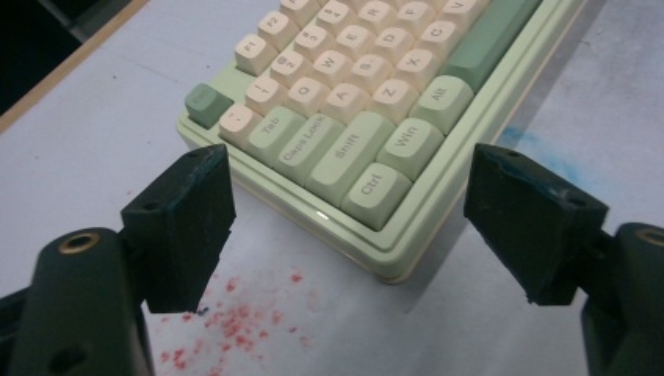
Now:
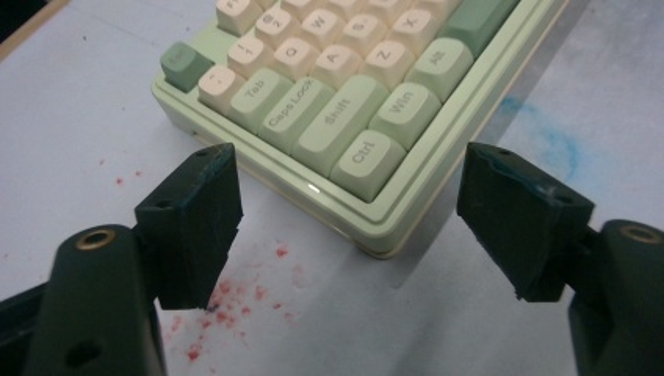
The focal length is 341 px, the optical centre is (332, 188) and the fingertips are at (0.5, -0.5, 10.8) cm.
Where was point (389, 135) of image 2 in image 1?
[395, 168]
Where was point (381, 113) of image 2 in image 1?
[387, 147]
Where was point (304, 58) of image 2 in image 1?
[316, 96]
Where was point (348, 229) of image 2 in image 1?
[358, 256]
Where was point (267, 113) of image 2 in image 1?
[282, 148]
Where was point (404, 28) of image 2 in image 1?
[408, 67]
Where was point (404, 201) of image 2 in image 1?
[411, 229]
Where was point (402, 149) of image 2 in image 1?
[408, 181]
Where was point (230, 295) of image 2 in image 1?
[249, 319]
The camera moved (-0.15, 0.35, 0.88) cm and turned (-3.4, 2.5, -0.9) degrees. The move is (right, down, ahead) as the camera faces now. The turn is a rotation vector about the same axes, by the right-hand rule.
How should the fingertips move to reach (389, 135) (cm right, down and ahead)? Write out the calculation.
In image 1: (395, 168)
Lens distortion: small
With the camera's turn undone = (395, 168) rotated by (3.4, -2.5, 0.9) degrees = (380, 149)
Parallax in y = 149 − 135 = 14 px
Pixels from centre = 149 − 188 = -39 px
Depth = (focal length × move down − pixels from centre × move ahead) ÷ parallax = (341 × 0.35 − (-39) × 0.88) ÷ 14 = (119.35 − (-34.32)) ÷ 14 = 153.67 ÷ 14 = 11.0 cm
Right of the camera = (x − centre x) × depth ÷ focal length = (389 − 332) × 11.0 ÷ 341 = 1.8 cm
Down from the camera = (y − centre y) × depth ÷ focal length = (135 − 188) × 11.0 ÷ 341 = -1.7 cm
Offset = (right, down, depth) − fingertips = (1.8, -1.7, 11.0) − (0.5, -0.5, 10.8) = (1.3, -1.2, 0.2) cm
Between the fingers? maybe
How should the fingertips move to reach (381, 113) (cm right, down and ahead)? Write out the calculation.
In image 1: (387, 147)
Lens distortion: small
With the camera's turn undone = (387, 147) rotated by (3.4, -2.5, 0.9) degrees = (373, 127)
Parallax in y = 127 − 113 = 14 px
Pixels from centre = 127 − 188 = -61 px
Depth = (focal length × move down − pixels from centre × move ahead) ÷ parallax = (341 × 0.35 − (-61) × 0.88) ÷ 14 = (119.35 − (-53.68)) ÷ 14 = 173.03 ÷ 14 = 12.4 cm
Right of the camera = (x − centre x) × depth ÷ focal length = (381 − 332) × 12.4 ÷ 341 = 1.8 cm
Down from the camera = (y − centre y) × depth ÷ focal length = (113 − 188) × 12.4 ÷ 341 = -2.7 cm
Offset = (right, down, depth) − fingertips = (1.8, -2.7, 12.4) − (0.5, -0.5, 10.8) = (1.3, -2.2, 1.6) cm
Between the fingers? no
